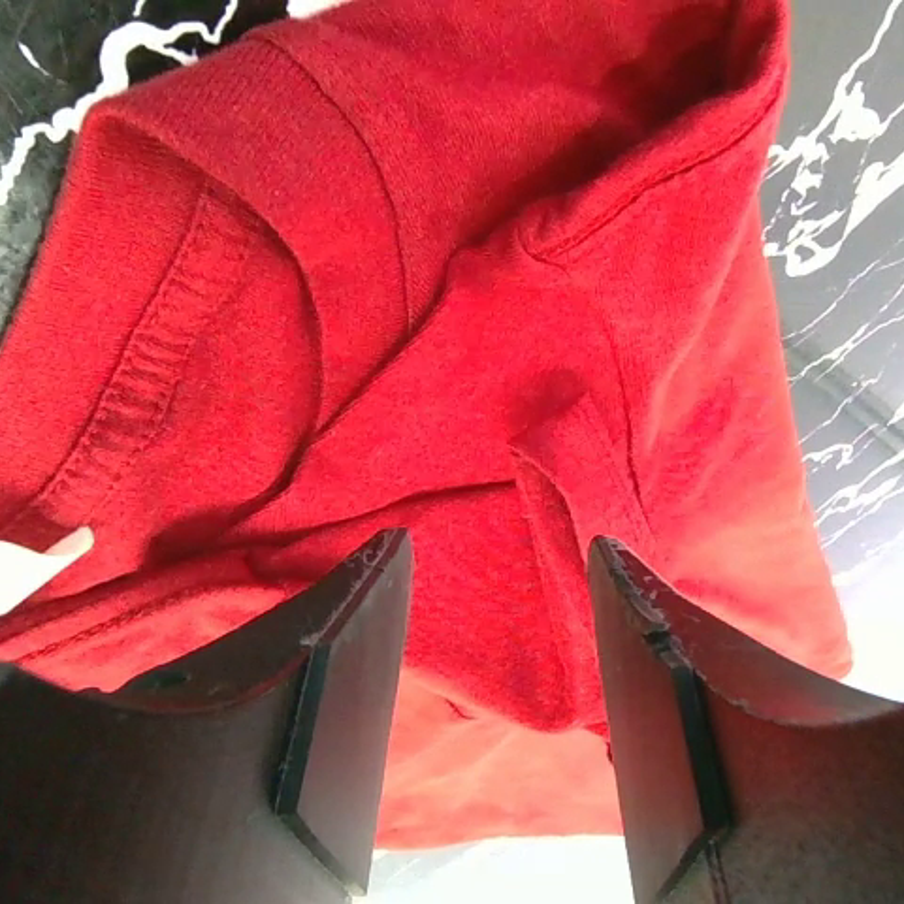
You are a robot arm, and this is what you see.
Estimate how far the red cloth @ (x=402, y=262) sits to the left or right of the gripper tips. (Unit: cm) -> Left by 2 cm.
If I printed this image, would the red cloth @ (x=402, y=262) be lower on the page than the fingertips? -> No.
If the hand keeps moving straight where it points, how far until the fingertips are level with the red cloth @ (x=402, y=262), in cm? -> Approximately 3 cm.
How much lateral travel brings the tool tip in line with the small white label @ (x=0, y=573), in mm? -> Left by 88 mm.
